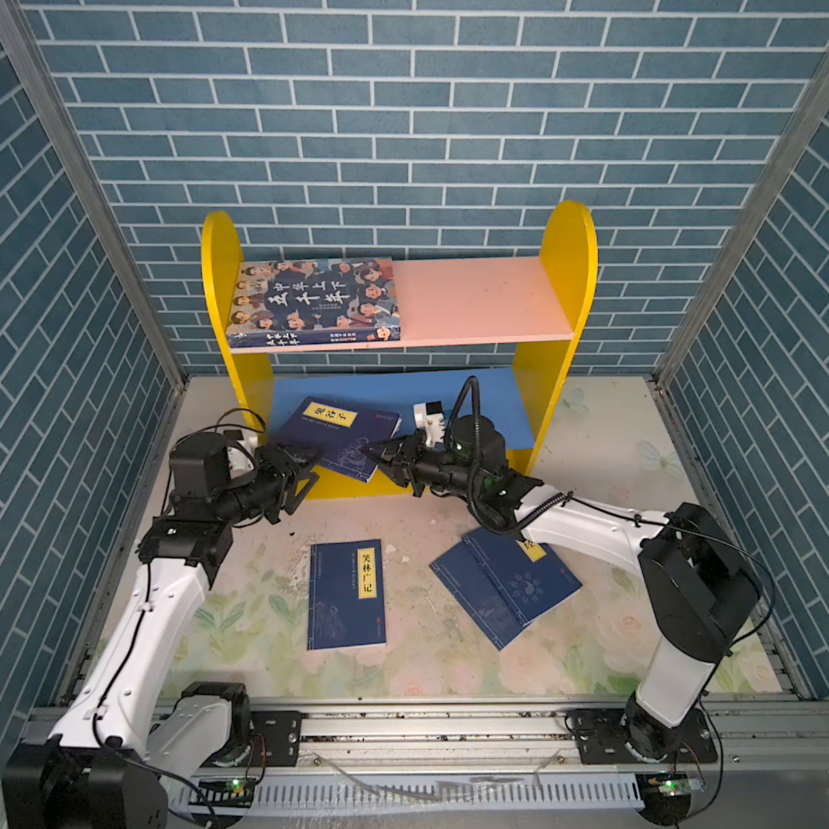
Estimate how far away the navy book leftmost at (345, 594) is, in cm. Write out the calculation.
Edges: (307, 594), (383, 594)
Actual span: about 13.2 cm
Span in pixels = 383 - 307 = 76 px
Focal length: about 510 px
Depth = focal length * actual span / span in pixels = 510 * 13.2 / 76 = 88.6 cm
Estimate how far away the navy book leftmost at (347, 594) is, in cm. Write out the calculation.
Edges: (347, 539), (347, 649)
Actual span: about 19.5 cm
Span in pixels = 649 - 539 = 110 px
Depth = focal length * actual span / span in pixels = 510 * 19.5 / 110 = 90.4 cm
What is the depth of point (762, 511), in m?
0.941
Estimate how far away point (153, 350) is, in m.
1.187
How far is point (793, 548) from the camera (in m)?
0.867
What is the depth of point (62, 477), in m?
0.857
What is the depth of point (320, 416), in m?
0.869
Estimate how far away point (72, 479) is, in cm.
88.2
